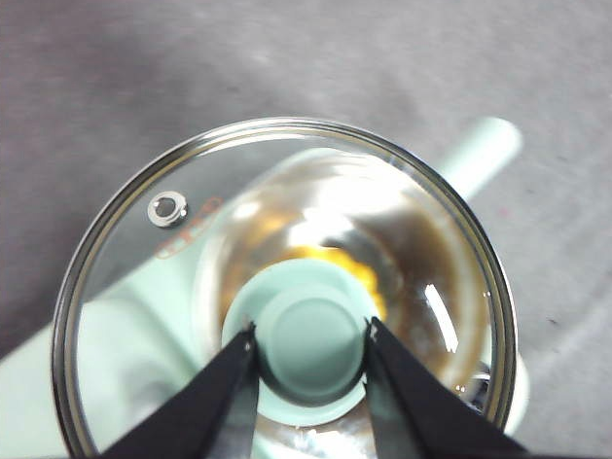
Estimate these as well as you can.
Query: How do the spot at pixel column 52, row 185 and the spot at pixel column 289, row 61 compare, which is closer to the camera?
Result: spot at pixel column 52, row 185
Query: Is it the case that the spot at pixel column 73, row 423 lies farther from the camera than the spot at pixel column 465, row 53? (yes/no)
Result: no
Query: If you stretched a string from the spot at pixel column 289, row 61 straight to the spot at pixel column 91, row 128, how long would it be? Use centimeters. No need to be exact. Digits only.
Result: 17
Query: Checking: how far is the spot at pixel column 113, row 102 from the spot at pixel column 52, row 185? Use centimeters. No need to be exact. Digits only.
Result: 8
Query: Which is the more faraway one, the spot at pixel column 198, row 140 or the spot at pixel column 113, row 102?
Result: spot at pixel column 113, row 102
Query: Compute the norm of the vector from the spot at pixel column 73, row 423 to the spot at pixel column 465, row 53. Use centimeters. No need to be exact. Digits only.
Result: 44
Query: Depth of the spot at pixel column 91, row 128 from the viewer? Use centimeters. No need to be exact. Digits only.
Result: 35
